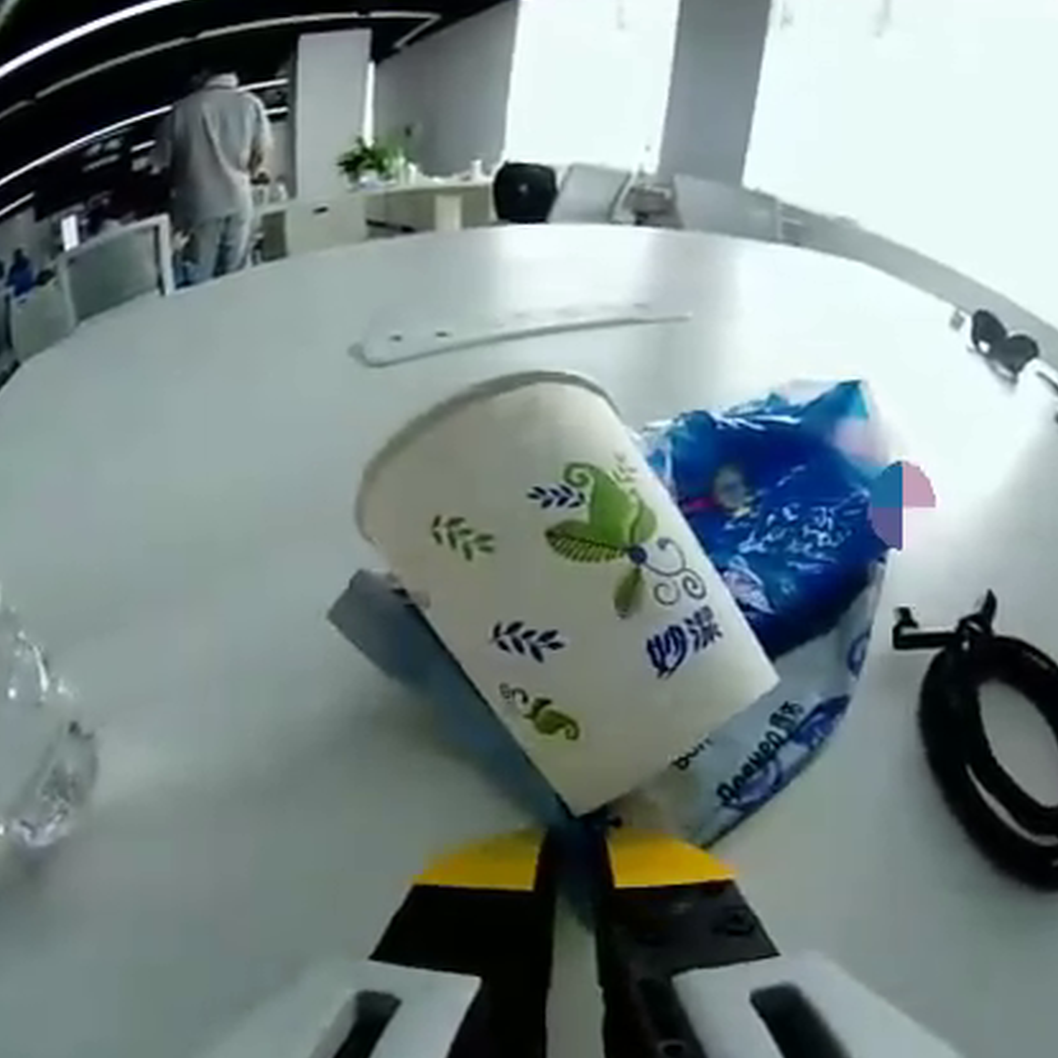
### Which direction, as seen by the camera, would carry the white paper cup toward the blue tissue pack rather than away from it: right or left?
A. right
B. left
A

### Camera's view: is leftward or rightward the way to push the white paper cup so it ends up touching the blue tissue pack?
A. rightward
B. leftward
A

### A scanner reads this picture one horizontal line at a time, beginning with the top line. Which of the long white strip or the white paper cup does it reach first?
A. the long white strip
B. the white paper cup
A

